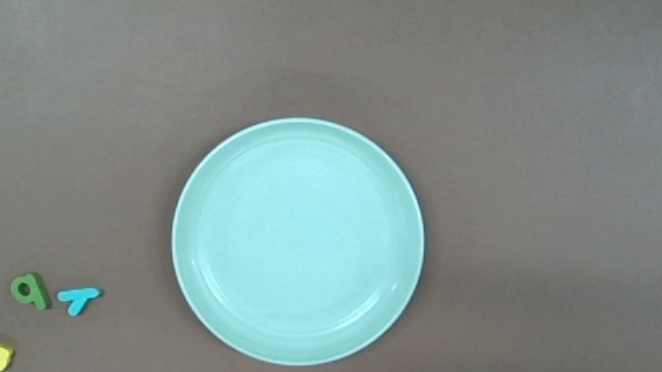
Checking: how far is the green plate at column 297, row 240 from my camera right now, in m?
0.509
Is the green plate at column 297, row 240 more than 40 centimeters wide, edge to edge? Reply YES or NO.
NO
